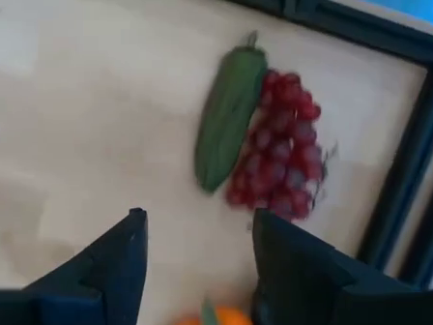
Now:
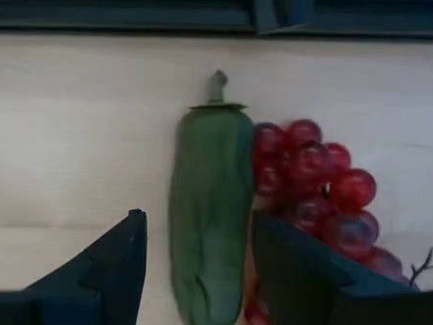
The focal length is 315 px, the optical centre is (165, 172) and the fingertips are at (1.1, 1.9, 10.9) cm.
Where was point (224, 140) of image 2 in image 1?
[250, 69]
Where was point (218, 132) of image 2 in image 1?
[250, 63]
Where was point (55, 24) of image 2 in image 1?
out of view
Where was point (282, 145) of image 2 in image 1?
[279, 81]
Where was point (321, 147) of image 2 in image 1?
[299, 86]
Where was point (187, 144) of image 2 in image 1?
[229, 67]
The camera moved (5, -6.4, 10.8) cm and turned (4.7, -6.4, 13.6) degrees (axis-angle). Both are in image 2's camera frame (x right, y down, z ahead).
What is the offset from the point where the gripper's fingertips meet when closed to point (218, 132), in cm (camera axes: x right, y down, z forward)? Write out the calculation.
Same point in image 1: (250, 63)
Lens distortion: small
Corrected for the turn = (250, 63) rotated by (-4.7, 6.4, -13.6) degrees = (260, 67)
Parallax in y = 67 - 132 = -65 px
Pixels from centre = 67 - 172 = -105 px
Depth = (focal length · move down - pixels from centre · move ahead) / parallax = (315 · (-6.4) - (-105) · 10.8) / (-65) = (-2016 - (-1134)) / (-65) = -882 / (-65) = 13.6 cm
Right of the camera = (x - centre x) · depth / focal length = (218 - 165) · 13.6 / 315 = 2.3 cm
Down from the camera = (y - centre y) · depth / focal length = (132 - 172) · 13.6 / 315 = -1.7 cm
From the fingertips = (right, down, depth) - fingertips = (2.3, -1.7, 13.6) - (1.1, 1.9, 10.9) = (1.2, -3.6, 2.7) cm
Between the fingers? no
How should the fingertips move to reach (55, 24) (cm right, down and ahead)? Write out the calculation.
Same point in image 1: out of view, so can't triangulate
Depth ≈ 14.5 cm
Right of the camera = (x - centre x) · depth / focal length = (55 - 165) · 14.5 / 315 = -5.1 cm
Down from the camera = (y - centre y) · depth / focal length = (24 - 172) · 14.5 / 315 = -6.8 cm
From the fingertips = (right, down, depth) - fingertips = (-5.1, -6.8, 14.5) - (1.1, 1.9, 10.9) = (-6.2, -8.7, 3.6) cm
Between the fingers? no
